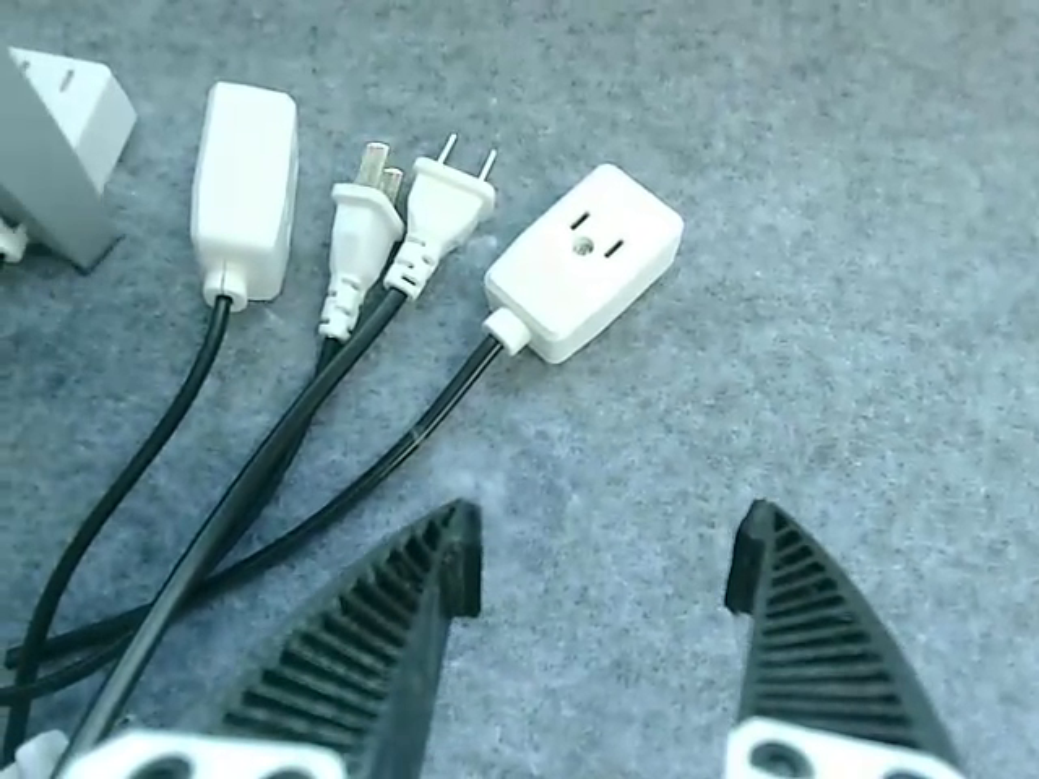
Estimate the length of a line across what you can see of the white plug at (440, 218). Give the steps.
Physical size ~ 1.8 cm
Edges: (407, 210), (475, 228)
Size in pixels = sqrt((475 - 407)**2 + (228 - 210)**2) = 70 px
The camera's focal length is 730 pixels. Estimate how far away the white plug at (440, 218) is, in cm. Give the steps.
Distance = focal length * physical size / size in pixels = 730 * 1.8 / 70 = 18.8 cm
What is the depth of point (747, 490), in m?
0.18
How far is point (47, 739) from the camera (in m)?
0.14
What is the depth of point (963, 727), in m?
0.16
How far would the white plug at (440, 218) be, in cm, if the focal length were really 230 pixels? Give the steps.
Distance = focal length * physical size / size in pixels = 230 * 1.8 / 70 = 5.9 cm
